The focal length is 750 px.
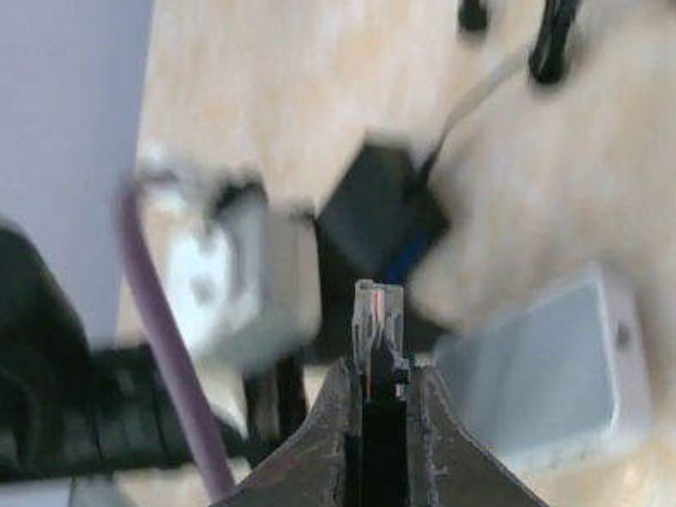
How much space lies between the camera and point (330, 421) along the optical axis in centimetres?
10.9

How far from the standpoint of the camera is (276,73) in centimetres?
54.8

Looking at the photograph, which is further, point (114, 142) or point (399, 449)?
point (114, 142)

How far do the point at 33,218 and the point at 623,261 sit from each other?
0.63 metres

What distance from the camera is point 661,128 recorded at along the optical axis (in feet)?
0.98

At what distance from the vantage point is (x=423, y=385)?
0.13 m

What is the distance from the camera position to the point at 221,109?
0.61 meters

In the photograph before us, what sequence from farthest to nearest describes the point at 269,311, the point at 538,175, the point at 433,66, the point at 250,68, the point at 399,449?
1. the point at 250,68
2. the point at 433,66
3. the point at 538,175
4. the point at 269,311
5. the point at 399,449

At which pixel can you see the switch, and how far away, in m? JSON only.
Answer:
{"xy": [545, 364], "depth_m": 0.305}

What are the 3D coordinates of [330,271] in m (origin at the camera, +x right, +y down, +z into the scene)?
(-0.003, 0.008, 0.324)

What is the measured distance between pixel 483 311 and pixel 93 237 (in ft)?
1.80

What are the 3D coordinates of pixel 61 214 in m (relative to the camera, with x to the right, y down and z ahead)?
(-0.279, -0.039, 0.792)

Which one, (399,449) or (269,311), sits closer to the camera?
(399,449)

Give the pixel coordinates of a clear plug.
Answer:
[380,316]

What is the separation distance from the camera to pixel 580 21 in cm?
33.7

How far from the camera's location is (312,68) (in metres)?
0.51

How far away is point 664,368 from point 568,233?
7.6 cm

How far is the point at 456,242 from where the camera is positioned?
15.48 inches

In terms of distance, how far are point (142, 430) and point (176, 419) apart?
0.55 inches
